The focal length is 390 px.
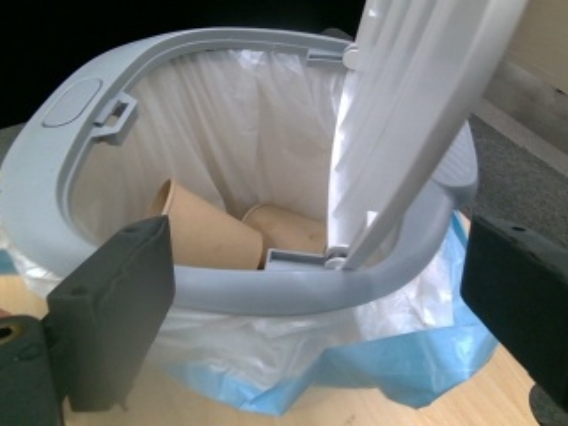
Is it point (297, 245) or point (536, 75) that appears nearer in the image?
point (297, 245)

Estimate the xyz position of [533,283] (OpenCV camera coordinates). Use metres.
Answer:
(0.048, 0.014, 0.074)

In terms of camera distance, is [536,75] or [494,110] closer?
[536,75]

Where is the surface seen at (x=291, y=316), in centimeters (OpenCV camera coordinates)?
(0.3, 3.7, 13.8)

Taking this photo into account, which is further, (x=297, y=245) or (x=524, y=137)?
(x=524, y=137)

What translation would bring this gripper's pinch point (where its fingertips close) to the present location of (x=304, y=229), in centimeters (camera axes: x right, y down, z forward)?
(0.8, 0.8, 21.1)

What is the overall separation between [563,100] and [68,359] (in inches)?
86.45

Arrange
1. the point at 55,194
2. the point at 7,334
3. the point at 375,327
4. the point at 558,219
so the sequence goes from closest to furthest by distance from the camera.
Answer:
the point at 7,334
the point at 375,327
the point at 55,194
the point at 558,219

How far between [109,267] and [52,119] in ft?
0.509

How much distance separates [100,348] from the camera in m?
0.065

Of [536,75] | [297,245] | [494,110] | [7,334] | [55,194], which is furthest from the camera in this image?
[494,110]

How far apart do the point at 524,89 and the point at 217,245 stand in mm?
2036

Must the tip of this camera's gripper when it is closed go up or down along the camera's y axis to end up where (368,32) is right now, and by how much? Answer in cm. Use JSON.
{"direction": "up", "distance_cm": 10.6}

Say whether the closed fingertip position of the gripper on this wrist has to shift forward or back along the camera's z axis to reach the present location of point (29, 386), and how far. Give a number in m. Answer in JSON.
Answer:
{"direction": "back", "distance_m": 0.061}

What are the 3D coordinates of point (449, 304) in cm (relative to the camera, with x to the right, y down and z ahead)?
(6.1, 3.3, 14.1)

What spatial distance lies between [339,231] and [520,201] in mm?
1481

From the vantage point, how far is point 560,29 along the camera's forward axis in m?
1.393

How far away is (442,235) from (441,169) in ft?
0.101

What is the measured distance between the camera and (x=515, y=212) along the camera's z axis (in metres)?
1.349

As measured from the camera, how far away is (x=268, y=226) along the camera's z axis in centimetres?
33.1

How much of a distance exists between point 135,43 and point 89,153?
9.2cm

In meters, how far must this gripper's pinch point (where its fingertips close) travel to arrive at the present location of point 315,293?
0.033

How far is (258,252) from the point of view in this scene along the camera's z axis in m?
0.294

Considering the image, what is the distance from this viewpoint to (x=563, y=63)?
1.434 meters

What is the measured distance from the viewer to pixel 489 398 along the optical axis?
344 mm

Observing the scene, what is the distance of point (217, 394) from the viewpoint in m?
0.167

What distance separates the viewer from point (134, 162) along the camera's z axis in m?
0.265
